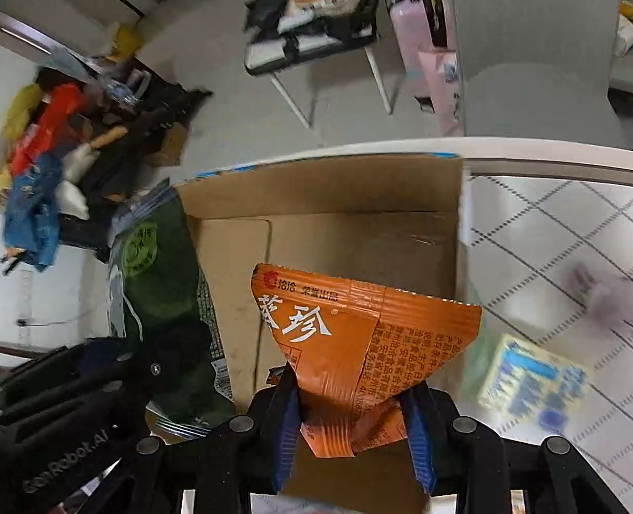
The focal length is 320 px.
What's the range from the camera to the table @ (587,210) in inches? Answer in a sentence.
It's 9.1 in away.
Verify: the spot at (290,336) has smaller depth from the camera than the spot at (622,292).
yes
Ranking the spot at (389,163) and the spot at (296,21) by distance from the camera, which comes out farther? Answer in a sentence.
The spot at (296,21) is farther.
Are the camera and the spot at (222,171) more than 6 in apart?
yes
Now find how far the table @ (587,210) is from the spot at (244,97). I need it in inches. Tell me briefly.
Straight line: 64.0 in.
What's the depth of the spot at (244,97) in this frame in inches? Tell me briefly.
Roughly 59.0 in from the viewpoint.
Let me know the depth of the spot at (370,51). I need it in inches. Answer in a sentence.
The spot at (370,51) sits about 33.7 in away.
